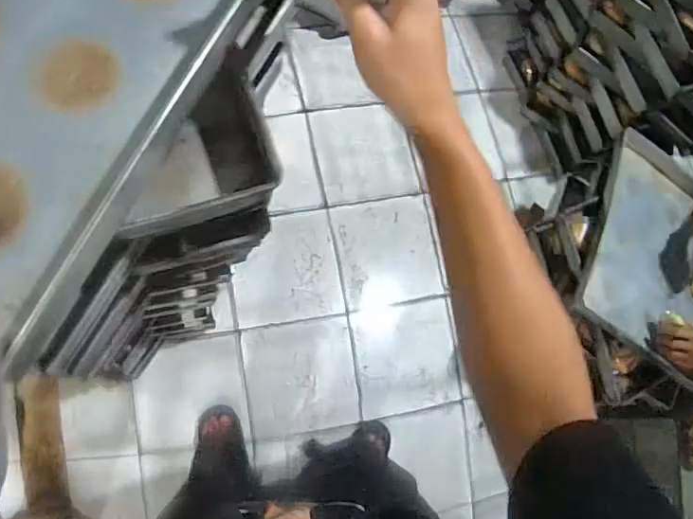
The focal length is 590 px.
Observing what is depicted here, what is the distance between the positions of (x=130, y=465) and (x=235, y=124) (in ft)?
4.089

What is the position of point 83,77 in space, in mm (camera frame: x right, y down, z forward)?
(-193, -139, 398)

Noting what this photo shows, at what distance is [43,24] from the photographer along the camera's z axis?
0.405m

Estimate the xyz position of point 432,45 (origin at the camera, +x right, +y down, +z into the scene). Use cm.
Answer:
(6.4, -13.9, 37.9)

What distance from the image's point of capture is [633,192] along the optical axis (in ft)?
4.083

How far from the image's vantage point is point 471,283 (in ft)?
1.347

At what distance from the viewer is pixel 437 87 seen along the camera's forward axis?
38.6 cm

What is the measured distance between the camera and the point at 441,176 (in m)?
0.404

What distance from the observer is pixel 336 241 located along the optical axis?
5.331ft

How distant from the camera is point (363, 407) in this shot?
1575 millimetres

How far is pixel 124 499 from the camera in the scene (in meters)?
1.418

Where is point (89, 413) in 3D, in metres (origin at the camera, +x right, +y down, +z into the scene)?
(-0.651, 0.417, 1.407)

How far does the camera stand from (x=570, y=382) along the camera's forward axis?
1.316 feet
